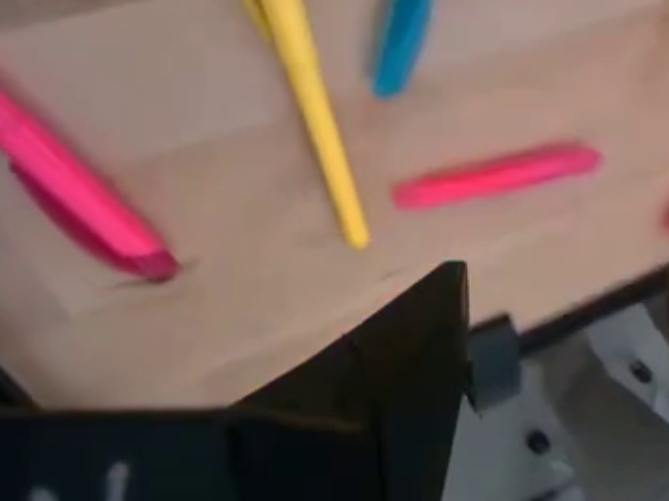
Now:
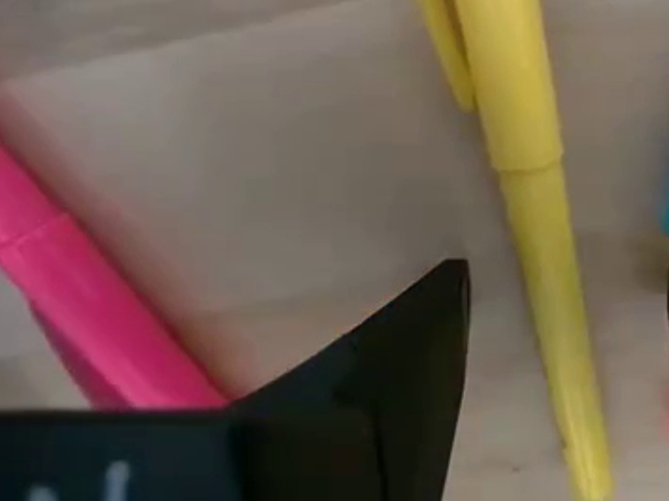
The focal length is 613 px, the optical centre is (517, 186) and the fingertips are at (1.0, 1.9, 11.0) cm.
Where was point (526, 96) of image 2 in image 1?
[296, 34]
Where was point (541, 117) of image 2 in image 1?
[305, 44]
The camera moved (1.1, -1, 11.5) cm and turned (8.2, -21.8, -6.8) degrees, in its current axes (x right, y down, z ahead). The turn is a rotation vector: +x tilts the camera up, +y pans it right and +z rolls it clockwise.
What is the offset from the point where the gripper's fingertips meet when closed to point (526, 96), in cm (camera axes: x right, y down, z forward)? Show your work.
Same point in image 1: (296, 34)
Lens distortion: small
Corrected for the turn = (296, 34) rotated by (-8.2, 21.8, 6.8) degrees = (553, 121)
Parallax in x = 553 - 526 = 27 px
Pixels from centre = 553 - 517 = 36 px
Depth = (focal length * move right - pixels from centre * move ahead) / parallax = (613 * 1.1 - 36 * 11.5) / 27 = (674.3 - 414) / 27 = 260.3 / 27 = 9.6 cm
Right of the camera = (x - centre x) * depth / focal length = (526 - 517) * 9.6 / 613 = 0.1 cm
Down from the camera = (y - centre y) * depth / focal length = (96 - 186) * 9.6 / 613 = -1.4 cm
From the fingertips = (right, down, depth) - fingertips = (0.1, -1.4, 9.6) - (1.0, 1.9, 11.0) = (-0.9, -3.3, -1.4) cm
If I closed now, would that point be between the fingertips? no
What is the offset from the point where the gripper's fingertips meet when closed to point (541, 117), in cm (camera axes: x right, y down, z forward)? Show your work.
Same point in image 1: (305, 44)
Lens distortion: small
Corrected for the turn = (305, 44) rotated by (-8.2, 21.8, 6.8) degrees = (560, 131)
Parallax in x = 560 - 541 = 19 px
Pixels from centre = 560 - 517 = 43 px
Depth = (focal length * move right - pixels from centre * move ahead) / parallax = (613 * 1.1 - 43 * 11.5) / 19 = (674.3 - 494.5) / 19 = 179.8 / 19 = 9.5 cm
Right of the camera = (x - centre x) * depth / focal length = (541 - 517) * 9.5 / 613 = 0.4 cm
Down from the camera = (y - centre y) * depth / focal length = (117 - 186) * 9.5 / 613 = -1.1 cm
From the fingertips = (right, down, depth) - fingertips = (0.4, -1.1, 9.5) - (1.0, 1.9, 11.0) = (-0.6, -3.0, -1.5) cm
If I closed now, would that point be between the fingertips? no
